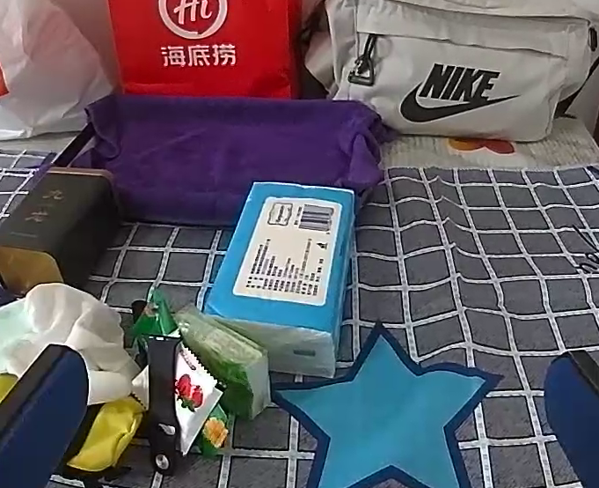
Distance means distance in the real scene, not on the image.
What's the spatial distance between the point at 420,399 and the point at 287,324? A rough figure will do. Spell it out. one hundred five millimetres
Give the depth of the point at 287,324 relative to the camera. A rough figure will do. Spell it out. three hundred fifty-three millimetres
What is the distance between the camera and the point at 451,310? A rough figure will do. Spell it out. four hundred sixteen millimetres
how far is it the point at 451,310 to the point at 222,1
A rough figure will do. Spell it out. four hundred twenty-six millimetres
